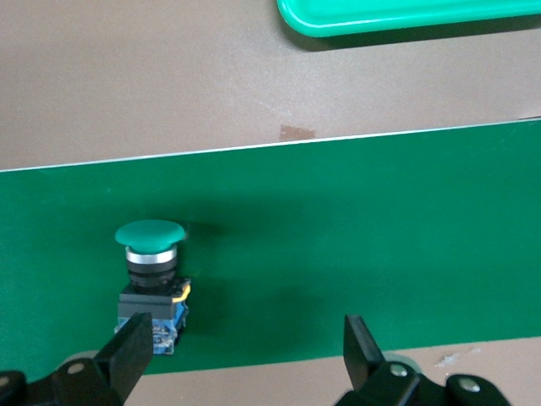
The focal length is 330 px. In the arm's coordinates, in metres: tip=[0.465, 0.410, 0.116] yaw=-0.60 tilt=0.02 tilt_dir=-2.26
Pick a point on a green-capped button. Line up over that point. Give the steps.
Green-capped button: at (145, 237)
Spot straight below the gripper: (255, 283)
Offset right in the picture: about -0.064 m
Offset up in the picture: about 0.037 m
Picture right, in the arm's axes = (cos(yaw), sin(yaw)) = (cos(-0.60), sin(-0.60)) = (0.825, -0.565)
Picture up, in the arm's axes = (-sin(yaw), cos(yaw)) = (0.565, 0.825)
Move = offset right * picture right + offset up * picture up = -0.064 * (0.825, -0.565) + 0.037 * (0.565, 0.825) = (-0.032, 0.067) m
Target = tip + move = (0.465, 0.410) + (-0.032, 0.067) = (0.433, 0.477) m
Length of the move = sqrt((-0.032)^2 + 0.067^2) = 0.074 m
Lined up already (within 0.02 m)? 0.074 >= 0.02, so no
